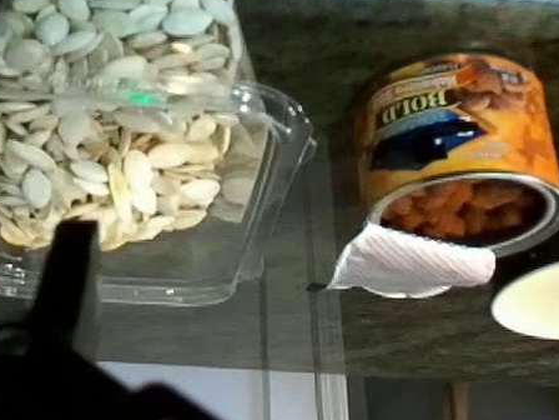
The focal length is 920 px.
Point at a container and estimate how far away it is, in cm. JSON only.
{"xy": [458, 173], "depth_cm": 36.3}
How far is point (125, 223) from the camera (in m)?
0.44
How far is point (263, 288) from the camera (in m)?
0.62
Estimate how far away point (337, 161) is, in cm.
46.6
